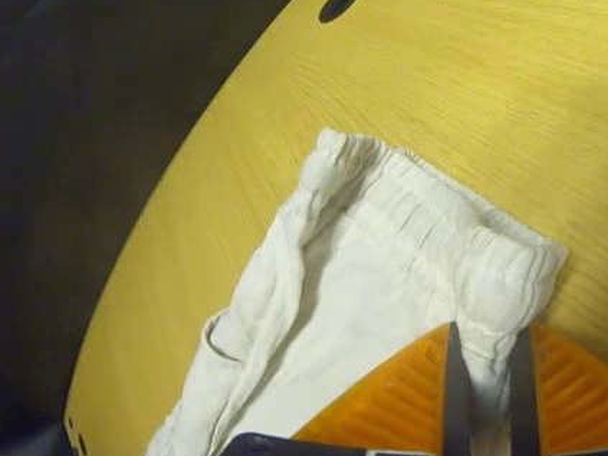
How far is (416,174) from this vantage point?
0.633 feet

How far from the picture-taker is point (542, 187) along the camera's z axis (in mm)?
152

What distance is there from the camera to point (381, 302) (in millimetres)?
185

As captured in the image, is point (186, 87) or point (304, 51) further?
point (186, 87)

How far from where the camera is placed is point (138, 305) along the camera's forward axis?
46.3 centimetres

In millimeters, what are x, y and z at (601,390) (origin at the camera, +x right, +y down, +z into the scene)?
(63, 48, 86)

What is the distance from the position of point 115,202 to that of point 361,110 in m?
0.396

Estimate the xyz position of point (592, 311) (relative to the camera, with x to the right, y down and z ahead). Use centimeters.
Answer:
(8.6, 3.4, 12.2)

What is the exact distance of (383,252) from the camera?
0.630 feet

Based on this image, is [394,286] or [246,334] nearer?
[394,286]

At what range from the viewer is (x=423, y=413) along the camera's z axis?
0.098m

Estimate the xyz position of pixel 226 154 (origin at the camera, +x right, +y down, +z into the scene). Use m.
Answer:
(-0.070, -0.068, 0.401)

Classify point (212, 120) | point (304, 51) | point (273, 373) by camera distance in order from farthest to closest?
point (212, 120) → point (304, 51) → point (273, 373)

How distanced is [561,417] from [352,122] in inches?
8.69

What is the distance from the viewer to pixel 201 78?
49.3 centimetres

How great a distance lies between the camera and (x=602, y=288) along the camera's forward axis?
0.399ft

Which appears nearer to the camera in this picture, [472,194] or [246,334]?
[472,194]

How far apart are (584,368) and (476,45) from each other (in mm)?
189

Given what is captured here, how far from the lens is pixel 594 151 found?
138 mm

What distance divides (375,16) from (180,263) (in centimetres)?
28.0

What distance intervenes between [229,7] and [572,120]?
16.33 inches

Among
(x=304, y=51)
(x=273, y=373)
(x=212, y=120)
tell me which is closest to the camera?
(x=273, y=373)

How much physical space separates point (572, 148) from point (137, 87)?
17.67 inches
